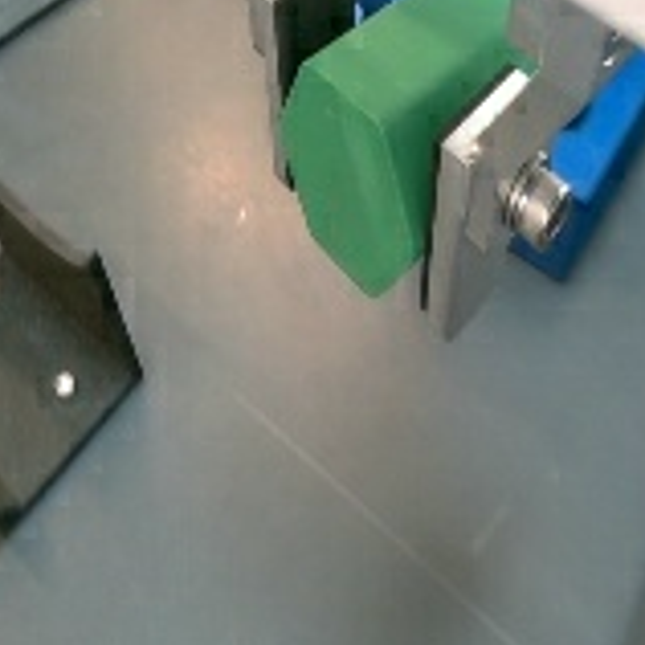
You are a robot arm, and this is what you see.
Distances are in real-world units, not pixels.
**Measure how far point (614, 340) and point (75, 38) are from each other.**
~42.3cm

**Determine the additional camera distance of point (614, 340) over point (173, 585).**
~4.8cm

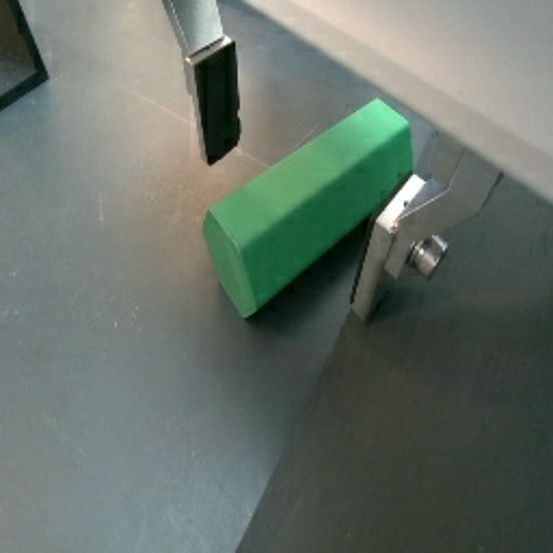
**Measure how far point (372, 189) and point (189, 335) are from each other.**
~9.5cm

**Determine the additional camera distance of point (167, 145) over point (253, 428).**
~7.9cm

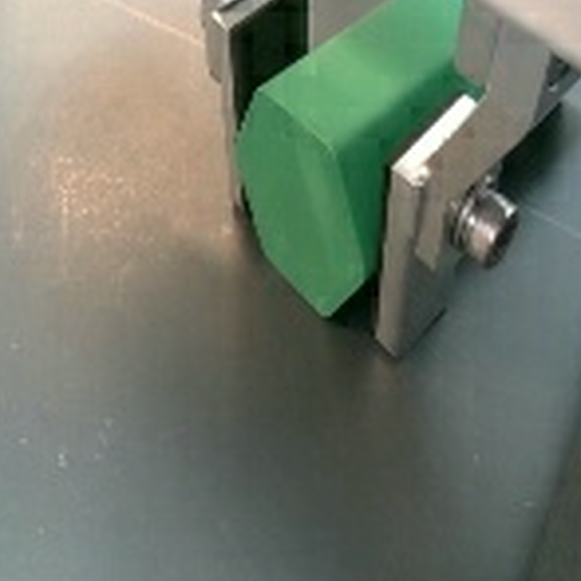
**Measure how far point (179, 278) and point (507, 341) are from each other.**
~7.7cm

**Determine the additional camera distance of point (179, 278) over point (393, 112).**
~2.0cm

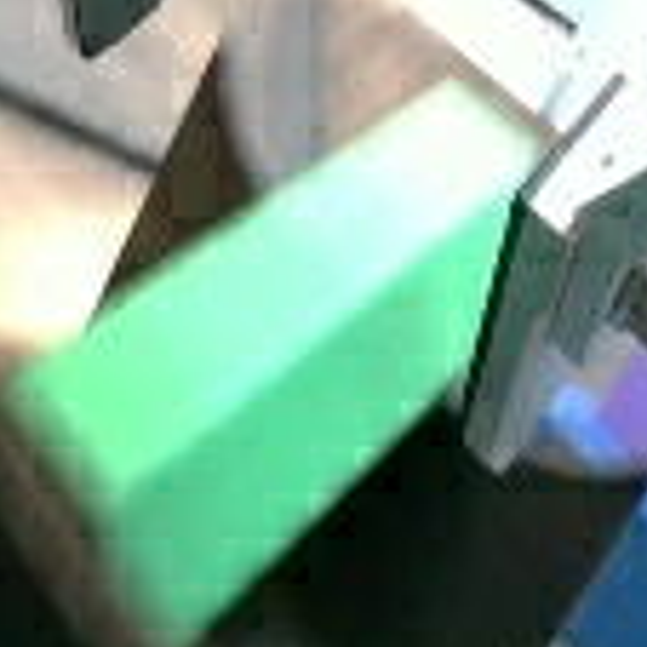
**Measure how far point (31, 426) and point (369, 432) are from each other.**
~5.6cm

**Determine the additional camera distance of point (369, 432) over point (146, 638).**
~4.8cm

